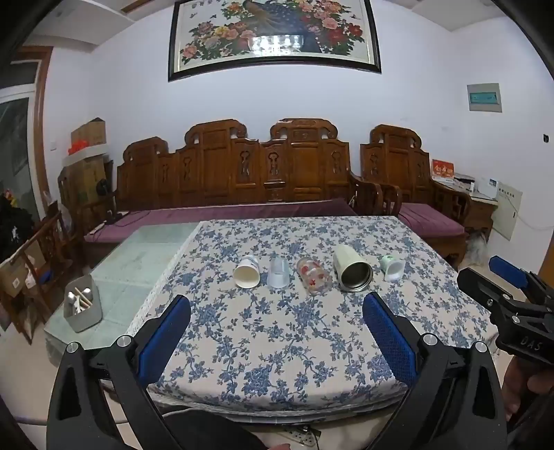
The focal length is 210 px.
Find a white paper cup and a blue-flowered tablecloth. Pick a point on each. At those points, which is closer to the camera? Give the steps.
White paper cup: at (247, 272), depth: about 54.7 cm
Blue-flowered tablecloth: at (277, 346), depth: about 38.6 cm
Compare the depths: 38.6 < 54.7
Answer: blue-flowered tablecloth
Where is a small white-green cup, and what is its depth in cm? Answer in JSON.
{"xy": [392, 267], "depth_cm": 53.7}
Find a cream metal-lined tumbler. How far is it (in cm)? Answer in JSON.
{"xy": [351, 269], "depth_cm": 51.7}
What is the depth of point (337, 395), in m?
0.285
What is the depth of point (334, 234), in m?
0.827
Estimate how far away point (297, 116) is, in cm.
147.4
